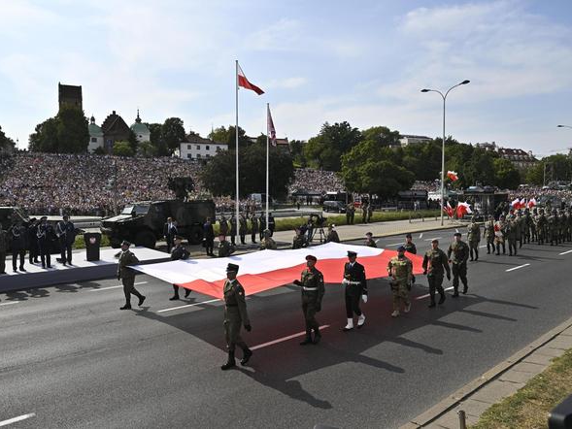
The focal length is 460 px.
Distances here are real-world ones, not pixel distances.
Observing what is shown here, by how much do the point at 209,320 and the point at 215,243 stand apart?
674 inches

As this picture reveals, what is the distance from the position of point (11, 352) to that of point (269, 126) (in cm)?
2175

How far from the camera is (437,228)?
39.5 meters

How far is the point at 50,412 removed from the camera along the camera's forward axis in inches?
274

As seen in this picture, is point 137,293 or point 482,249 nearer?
point 137,293

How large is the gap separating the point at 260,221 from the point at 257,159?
32202 mm

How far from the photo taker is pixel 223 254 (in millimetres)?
15785

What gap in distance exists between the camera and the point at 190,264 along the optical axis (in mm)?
12936

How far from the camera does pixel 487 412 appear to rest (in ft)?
21.2

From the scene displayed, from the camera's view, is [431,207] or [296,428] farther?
[431,207]

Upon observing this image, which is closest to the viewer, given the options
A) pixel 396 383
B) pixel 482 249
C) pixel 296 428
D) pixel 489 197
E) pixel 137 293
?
pixel 296 428

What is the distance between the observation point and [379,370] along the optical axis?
8460 mm

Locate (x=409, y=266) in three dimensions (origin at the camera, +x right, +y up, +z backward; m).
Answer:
(3.18, -1.34, -11.96)

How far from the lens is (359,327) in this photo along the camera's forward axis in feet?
36.4

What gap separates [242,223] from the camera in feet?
102

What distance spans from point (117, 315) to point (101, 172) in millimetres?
62225

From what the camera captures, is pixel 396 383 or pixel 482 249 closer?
pixel 396 383

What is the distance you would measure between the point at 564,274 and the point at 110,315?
1635 centimetres

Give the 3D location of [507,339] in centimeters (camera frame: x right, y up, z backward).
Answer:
(484, -273, -1012)

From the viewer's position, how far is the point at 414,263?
14510 millimetres

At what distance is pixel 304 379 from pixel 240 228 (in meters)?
23.2

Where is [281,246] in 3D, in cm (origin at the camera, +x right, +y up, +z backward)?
(-29, -186, -2739)

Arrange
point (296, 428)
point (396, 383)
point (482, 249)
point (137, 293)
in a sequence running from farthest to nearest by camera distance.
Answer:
1. point (482, 249)
2. point (137, 293)
3. point (396, 383)
4. point (296, 428)
